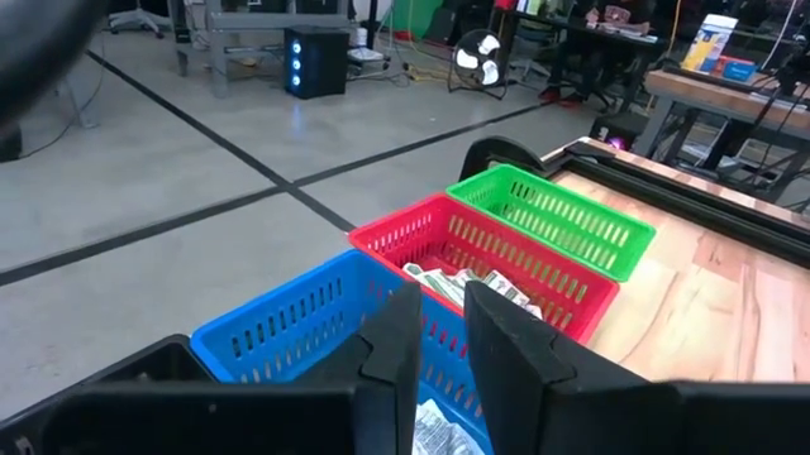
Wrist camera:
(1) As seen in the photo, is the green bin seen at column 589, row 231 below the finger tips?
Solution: no
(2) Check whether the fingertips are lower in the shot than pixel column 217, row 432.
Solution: no
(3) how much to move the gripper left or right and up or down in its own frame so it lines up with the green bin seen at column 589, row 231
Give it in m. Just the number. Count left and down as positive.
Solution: -0.158, 0.075
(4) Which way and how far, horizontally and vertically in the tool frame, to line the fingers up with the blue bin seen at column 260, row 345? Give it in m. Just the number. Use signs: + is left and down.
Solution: 0.090, 0.077
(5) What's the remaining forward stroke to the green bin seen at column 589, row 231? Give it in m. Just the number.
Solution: 0.263
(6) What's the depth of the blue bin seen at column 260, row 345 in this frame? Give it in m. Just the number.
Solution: 0.219
